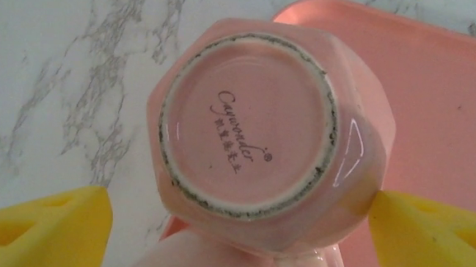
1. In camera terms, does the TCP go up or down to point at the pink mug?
up
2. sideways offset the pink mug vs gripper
0.4 cm right
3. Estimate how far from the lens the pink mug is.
8.2 cm
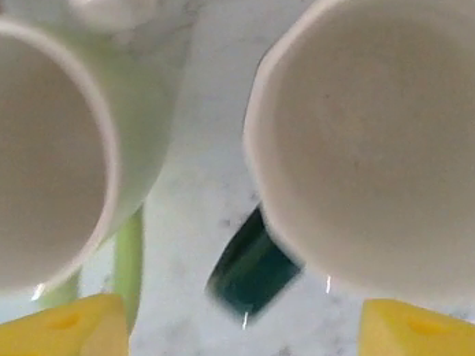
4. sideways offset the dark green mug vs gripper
7.6 cm right
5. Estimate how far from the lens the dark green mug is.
22.8 cm
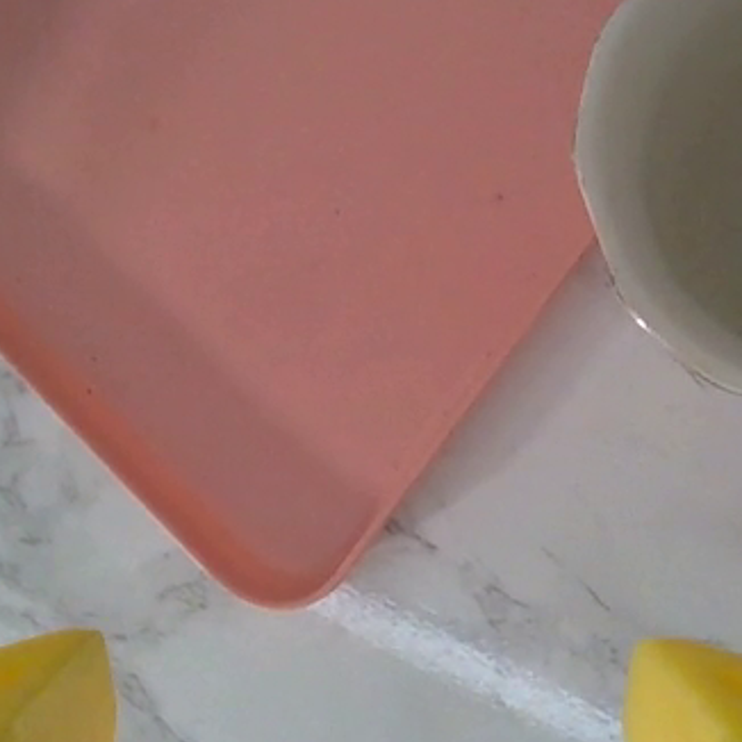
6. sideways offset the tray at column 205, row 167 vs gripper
5.7 cm left
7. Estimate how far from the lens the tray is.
30.9 cm
